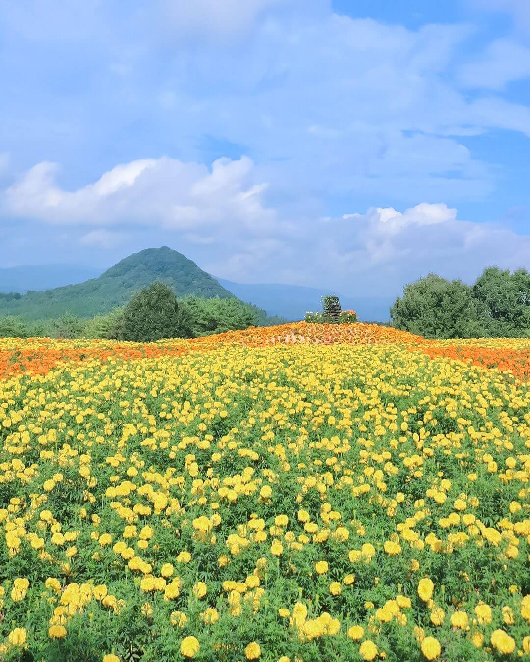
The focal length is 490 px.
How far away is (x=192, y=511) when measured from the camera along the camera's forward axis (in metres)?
4.72

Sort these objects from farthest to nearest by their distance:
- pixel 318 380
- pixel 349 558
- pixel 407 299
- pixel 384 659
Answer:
pixel 407 299 → pixel 318 380 → pixel 349 558 → pixel 384 659

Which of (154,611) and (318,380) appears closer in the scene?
(154,611)

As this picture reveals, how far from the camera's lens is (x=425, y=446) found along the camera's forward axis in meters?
6.33

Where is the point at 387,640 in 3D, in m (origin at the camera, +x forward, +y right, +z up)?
(3.19, 0.80, -2.01)

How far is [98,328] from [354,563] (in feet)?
77.1

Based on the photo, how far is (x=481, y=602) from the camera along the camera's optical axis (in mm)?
3451

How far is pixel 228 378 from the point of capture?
30.4ft

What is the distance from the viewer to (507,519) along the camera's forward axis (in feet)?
14.4

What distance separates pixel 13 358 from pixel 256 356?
19.0 feet

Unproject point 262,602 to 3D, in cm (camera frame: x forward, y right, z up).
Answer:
(352, -2, -195)

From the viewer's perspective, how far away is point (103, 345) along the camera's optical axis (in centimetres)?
1537

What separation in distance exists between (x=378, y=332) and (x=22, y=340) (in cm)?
1304

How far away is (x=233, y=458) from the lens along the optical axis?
5.93 m

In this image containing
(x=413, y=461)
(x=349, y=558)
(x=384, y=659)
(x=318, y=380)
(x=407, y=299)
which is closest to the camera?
(x=384, y=659)

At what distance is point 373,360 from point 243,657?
8006 millimetres

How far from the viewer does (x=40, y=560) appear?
4141mm

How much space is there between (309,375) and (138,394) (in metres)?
3.12

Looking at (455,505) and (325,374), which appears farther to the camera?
(325,374)

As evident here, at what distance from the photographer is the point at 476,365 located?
1077 cm

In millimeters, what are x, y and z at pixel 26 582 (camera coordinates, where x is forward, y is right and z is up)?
(3729, -1809, -1911)

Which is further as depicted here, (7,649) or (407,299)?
(407,299)

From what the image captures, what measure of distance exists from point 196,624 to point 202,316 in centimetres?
2201
